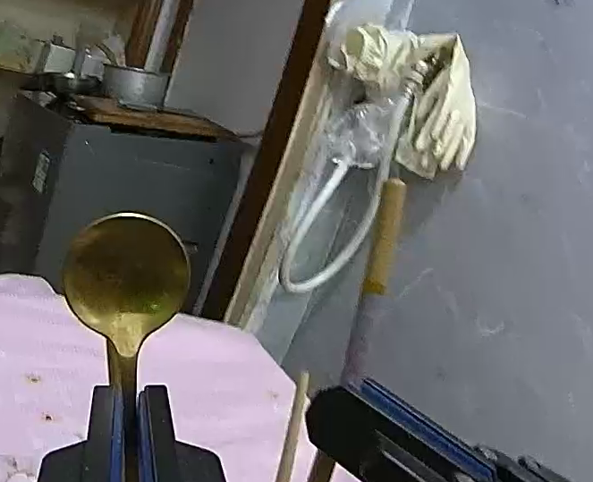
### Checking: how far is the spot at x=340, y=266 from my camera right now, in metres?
1.057 m.

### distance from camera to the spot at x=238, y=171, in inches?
56.7 in.

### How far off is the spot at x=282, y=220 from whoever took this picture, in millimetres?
1071 mm.

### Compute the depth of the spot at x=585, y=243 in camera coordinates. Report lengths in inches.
29.2 in.

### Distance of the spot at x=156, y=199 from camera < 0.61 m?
Nope.

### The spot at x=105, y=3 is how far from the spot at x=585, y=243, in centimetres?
190.8 cm.

